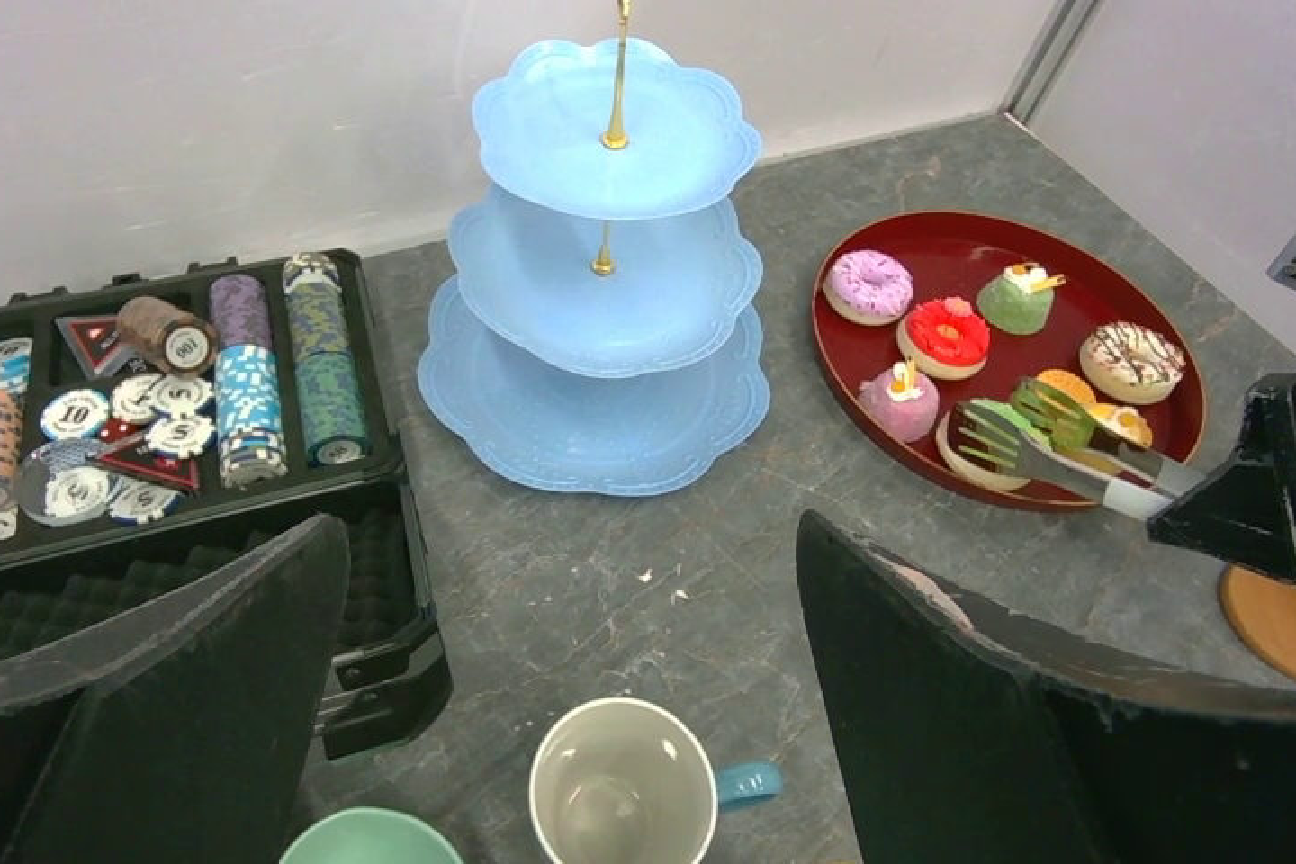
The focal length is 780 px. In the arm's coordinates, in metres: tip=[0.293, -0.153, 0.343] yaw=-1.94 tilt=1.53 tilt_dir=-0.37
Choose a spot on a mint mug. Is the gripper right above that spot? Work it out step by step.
Mint mug: at (627, 787)
Where the gripper would land: (554, 815)
Error right in the image ~ 0.040 m
Error up in the image ~ 0.024 m
Image right, in the arm's axes = (cos(yaw), sin(yaw)) = (cos(-1.94), sin(-1.94)) = (-0.361, -0.933)
Image up, in the arm's axes = (-sin(yaw), cos(yaw)) = (0.933, -0.361)
Move = error right * image right + error up * image up = 0.040 * (-0.361, -0.933) + 0.024 * (0.933, -0.361) = (0.008, -0.046) m
New position = tip + move = (0.293, -0.153) + (0.008, -0.046) = (0.301, -0.199) m
Length of the move = sqrt(0.008**2 + (-0.046)**2) = 0.047 m
Lined up (within 0.02 m)? 0.047 >= 0.02, so no
